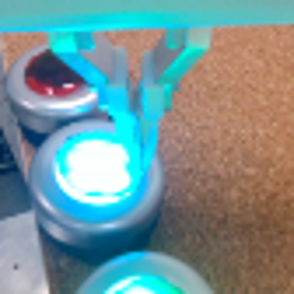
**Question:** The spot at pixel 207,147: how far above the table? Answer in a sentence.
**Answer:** Its height is 0 inches.

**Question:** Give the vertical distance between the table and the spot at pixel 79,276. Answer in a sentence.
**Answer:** Its height is 0 inches.

